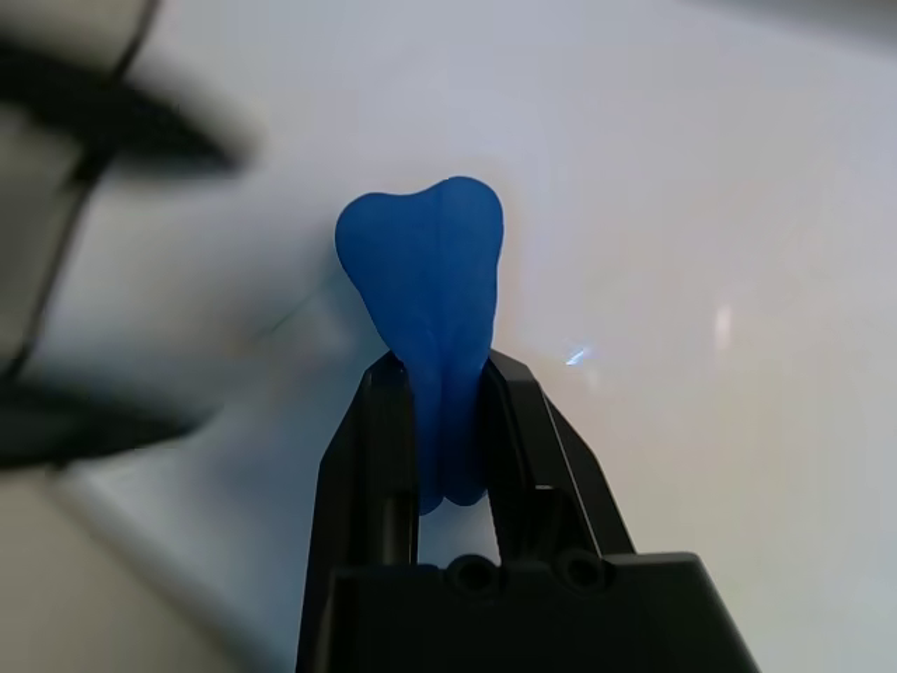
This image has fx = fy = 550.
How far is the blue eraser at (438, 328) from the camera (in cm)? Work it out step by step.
Real span ≈ 7.1 cm
Opposite edges: (412, 194), (472, 504)
Span in the image = √((472 - 412)² + (504 - 194)²) = 316 px
Depth = focal length × real span / span in the image = 550 × 7.1 / 316 = 12.4 cm
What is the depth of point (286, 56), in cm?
17.2
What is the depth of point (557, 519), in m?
0.085
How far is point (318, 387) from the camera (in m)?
0.169
